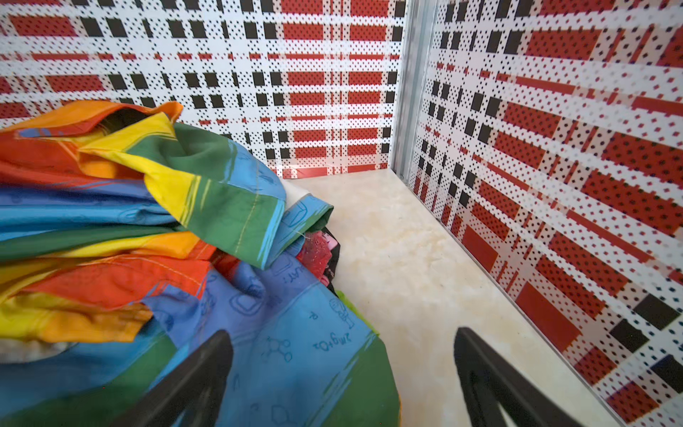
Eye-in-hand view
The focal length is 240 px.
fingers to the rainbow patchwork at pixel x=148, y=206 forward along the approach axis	3 inches
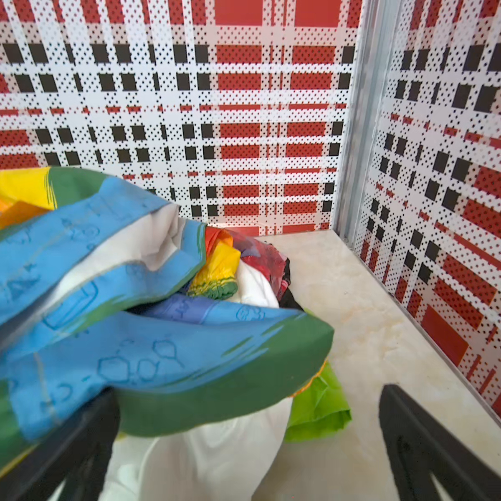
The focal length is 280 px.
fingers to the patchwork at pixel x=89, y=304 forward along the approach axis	2 inches
